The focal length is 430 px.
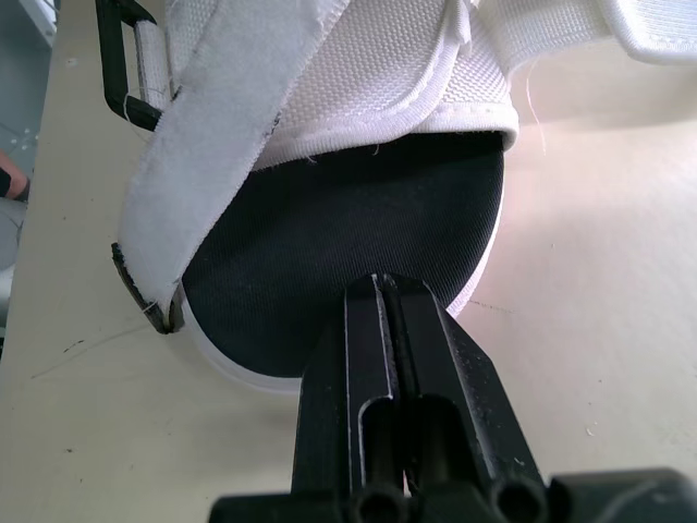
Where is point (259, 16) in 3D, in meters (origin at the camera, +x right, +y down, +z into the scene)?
(-0.015, -0.041, 0.071)

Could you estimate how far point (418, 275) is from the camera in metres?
0.109

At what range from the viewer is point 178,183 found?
80 millimetres

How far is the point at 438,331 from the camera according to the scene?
6.8cm

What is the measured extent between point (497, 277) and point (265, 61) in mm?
76

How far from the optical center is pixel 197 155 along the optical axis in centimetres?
7.5

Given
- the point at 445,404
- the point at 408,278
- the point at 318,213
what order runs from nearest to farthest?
the point at 445,404, the point at 408,278, the point at 318,213

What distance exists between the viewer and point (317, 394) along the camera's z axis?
0.064 m

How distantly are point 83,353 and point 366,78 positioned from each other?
0.097 metres

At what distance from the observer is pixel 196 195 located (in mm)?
80

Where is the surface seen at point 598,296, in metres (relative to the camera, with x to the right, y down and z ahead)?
(0.062, 0.009, 0.106)

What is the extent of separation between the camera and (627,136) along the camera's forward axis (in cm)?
12.6

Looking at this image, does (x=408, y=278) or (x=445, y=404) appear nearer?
(x=445, y=404)

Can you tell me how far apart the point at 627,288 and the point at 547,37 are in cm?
6.8

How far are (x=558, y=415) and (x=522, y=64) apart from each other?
3.60 inches

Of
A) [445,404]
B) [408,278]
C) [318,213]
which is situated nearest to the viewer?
[445,404]

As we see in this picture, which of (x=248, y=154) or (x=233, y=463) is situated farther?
(x=233, y=463)

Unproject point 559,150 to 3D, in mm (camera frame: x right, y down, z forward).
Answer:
(60, -32, 121)

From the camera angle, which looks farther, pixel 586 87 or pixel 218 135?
pixel 586 87

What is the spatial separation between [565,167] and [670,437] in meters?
0.072

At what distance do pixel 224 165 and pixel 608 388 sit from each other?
9.7cm

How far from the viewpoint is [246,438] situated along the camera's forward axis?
9.9 cm

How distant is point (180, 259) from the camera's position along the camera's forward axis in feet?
0.312
